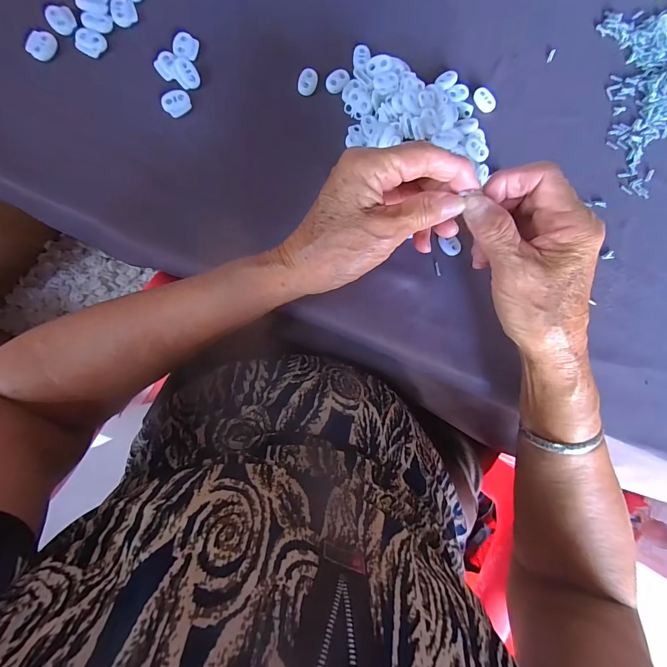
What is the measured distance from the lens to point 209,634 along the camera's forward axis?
140mm

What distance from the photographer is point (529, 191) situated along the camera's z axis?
22.1 centimetres

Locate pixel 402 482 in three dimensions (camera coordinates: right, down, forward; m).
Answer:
(0.052, 0.113, 0.269)

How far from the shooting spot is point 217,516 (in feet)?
0.596

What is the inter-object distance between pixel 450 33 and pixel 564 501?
0.426 meters

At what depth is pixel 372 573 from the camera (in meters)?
0.195

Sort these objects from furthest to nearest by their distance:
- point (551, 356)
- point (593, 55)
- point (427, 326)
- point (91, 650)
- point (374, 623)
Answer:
1. point (593, 55)
2. point (427, 326)
3. point (551, 356)
4. point (374, 623)
5. point (91, 650)

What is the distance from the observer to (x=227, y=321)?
0.234 m

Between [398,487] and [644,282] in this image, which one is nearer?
[398,487]

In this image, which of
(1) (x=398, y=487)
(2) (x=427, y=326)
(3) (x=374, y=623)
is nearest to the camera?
(3) (x=374, y=623)

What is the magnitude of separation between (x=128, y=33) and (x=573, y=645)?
56.9 centimetres

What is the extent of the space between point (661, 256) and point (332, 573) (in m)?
0.408

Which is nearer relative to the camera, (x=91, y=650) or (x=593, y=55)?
(x=91, y=650)

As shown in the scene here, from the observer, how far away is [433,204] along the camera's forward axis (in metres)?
0.217

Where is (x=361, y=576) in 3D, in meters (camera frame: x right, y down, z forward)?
(0.015, 0.129, 0.188)

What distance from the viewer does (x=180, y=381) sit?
0.343m

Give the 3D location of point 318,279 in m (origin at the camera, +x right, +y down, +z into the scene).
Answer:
(-0.009, -0.033, 0.217)

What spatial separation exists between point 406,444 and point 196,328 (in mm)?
192

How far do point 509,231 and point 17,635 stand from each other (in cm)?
30.2

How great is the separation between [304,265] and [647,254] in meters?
0.349

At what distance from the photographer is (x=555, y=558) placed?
0.266m

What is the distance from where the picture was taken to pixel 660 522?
746 millimetres

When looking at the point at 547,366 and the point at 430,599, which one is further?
the point at 547,366
